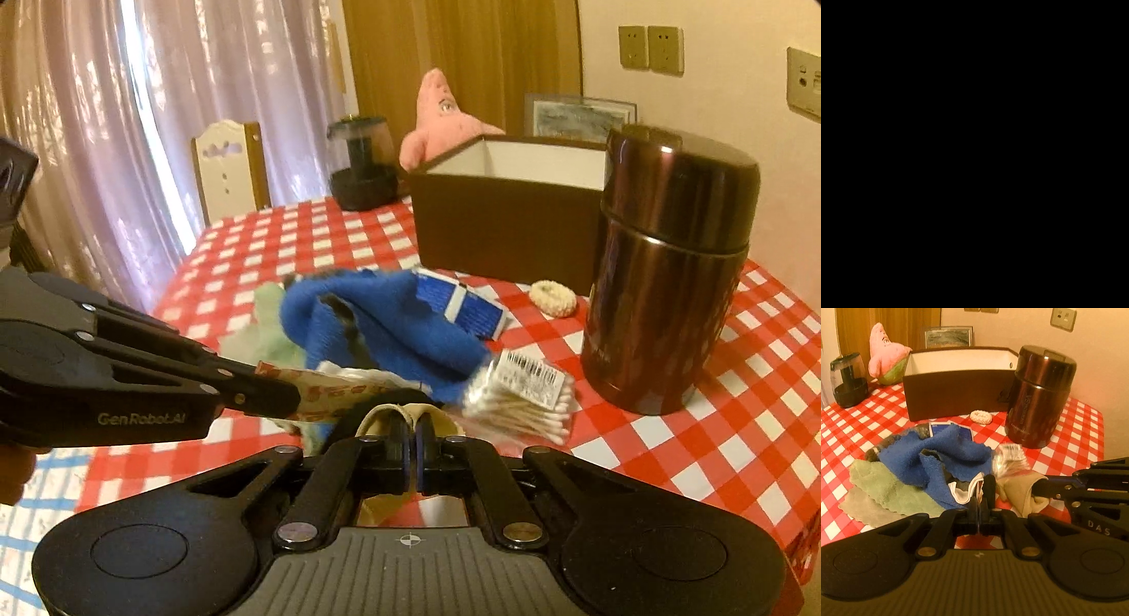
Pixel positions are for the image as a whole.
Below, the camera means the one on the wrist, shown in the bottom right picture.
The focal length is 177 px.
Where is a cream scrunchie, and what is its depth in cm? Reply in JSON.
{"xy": [980, 418], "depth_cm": 39.7}
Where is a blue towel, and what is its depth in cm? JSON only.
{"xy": [941, 455], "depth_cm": 24.2}
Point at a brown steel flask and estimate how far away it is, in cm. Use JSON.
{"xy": [1038, 398], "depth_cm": 28.1}
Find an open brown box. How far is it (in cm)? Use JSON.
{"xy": [960, 386], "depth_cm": 36.0}
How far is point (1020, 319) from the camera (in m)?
0.50
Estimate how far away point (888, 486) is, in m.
0.24
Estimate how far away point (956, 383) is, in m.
0.35
